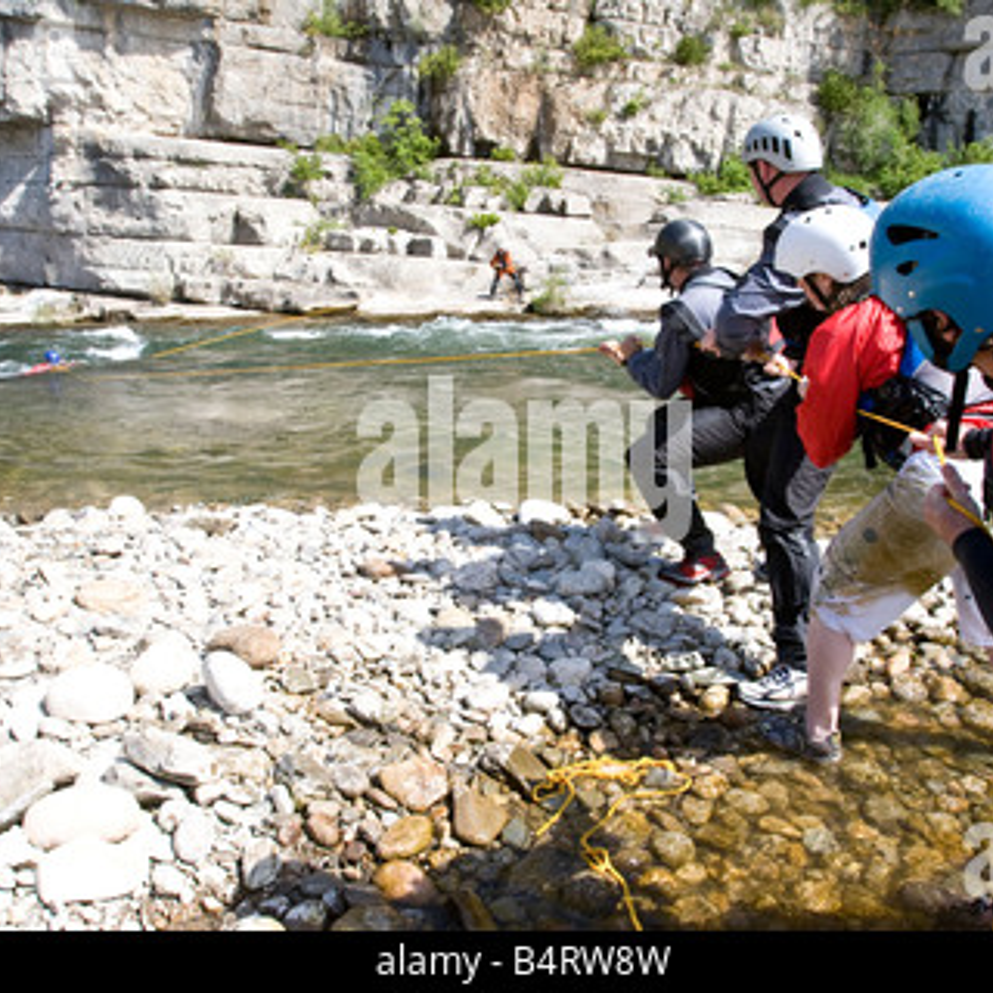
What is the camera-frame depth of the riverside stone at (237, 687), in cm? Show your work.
Edge pixels: (229, 651), (229, 715)
True span across the view ~ 25.7 cm
Apparent span = 715 - 651 = 64 px
Focal length ~ 870 px
Depth = focal length * true span / apparent span = 870 * 25.7 / 64 = 349.4 cm
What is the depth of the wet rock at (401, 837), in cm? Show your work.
Edge pixels: (377, 839), (434, 839)
True span across the view ~ 19.3 cm
Apparent span = 434 - 377 = 57 px
Depth = focal length * true span / apparent span = 870 * 19.3 / 57 = 294.6 cm
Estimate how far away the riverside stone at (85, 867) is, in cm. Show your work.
Edge pixels: (35, 876), (149, 865)
True span across the view ~ 35.0 cm
Apparent span = sqrt((149 - 35)**2 + (876 - 865)**2) = 115 px
Depth = focal length * true span / apparent span = 870 * 35.0 / 115 = 264.8 cm
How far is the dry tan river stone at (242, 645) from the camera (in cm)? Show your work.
Edge pixels: (214, 634), (279, 659)
True span across the view ~ 31.6 cm
Apparent span = sqrt((279 - 214)**2 + (659 - 634)**2) = 70 px
Depth = focal length * true span / apparent span = 870 * 31.6 / 70 = 392.7 cm
